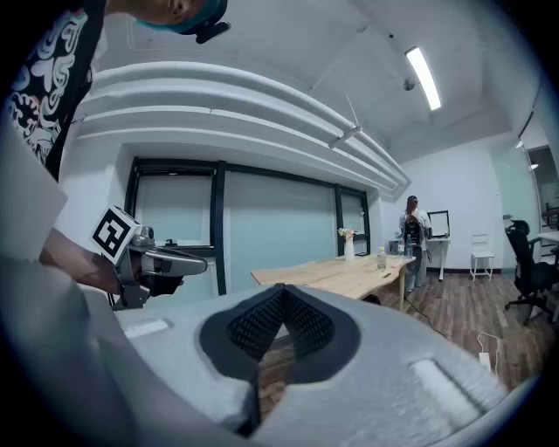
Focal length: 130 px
> What's the z-distance of the vase @ (x=349, y=247) from the camera? Round it. Don't use digits.
one hundred twenty-seven centimetres
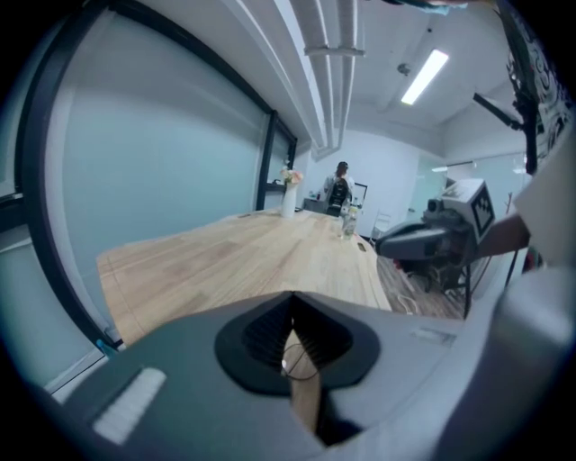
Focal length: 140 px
> What's the z-distance of the spot at pixel (x=404, y=185) from the camera? Round it. Don't use digits.
two hundred seventy-one centimetres
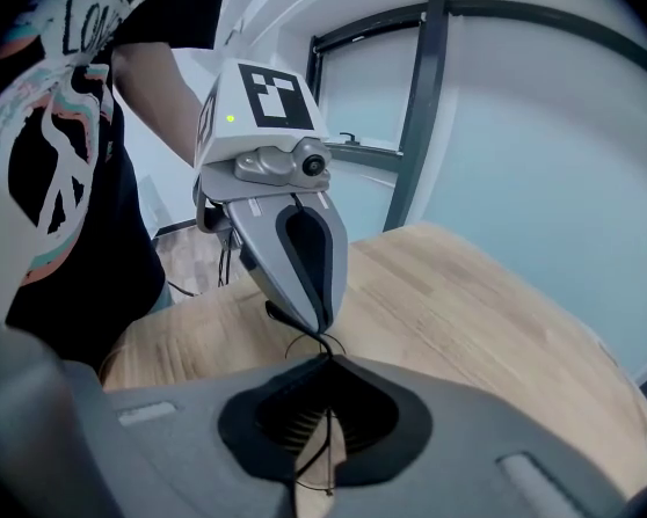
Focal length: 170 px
> What's the z-distance of the spot at pixel (x=313, y=165) from the camera? Round it. Don't use digits.
twelve centimetres
